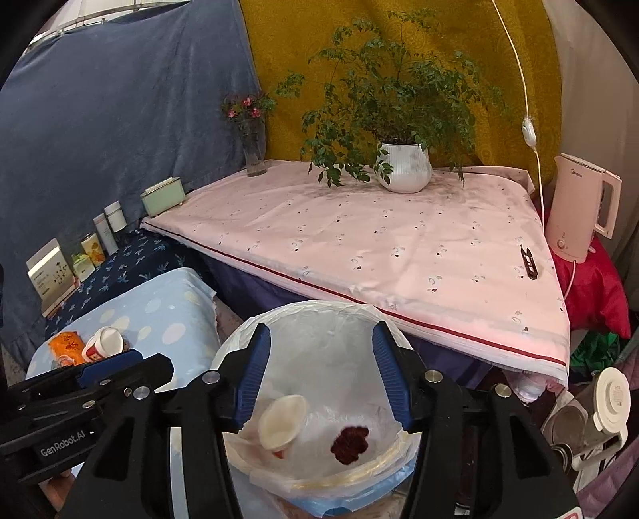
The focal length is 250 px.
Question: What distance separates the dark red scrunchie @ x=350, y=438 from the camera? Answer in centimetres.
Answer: Approximately 34.8 cm

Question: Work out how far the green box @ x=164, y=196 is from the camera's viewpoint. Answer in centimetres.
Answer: Approximately 84.7 cm

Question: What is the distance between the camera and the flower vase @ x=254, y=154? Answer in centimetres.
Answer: Approximately 106.7 cm

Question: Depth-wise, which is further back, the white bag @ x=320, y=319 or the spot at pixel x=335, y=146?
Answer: The spot at pixel x=335, y=146

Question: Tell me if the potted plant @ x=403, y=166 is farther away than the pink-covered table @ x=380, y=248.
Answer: Yep

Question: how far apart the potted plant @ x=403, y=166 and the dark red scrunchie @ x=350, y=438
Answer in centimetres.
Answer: Approximately 61.1 cm

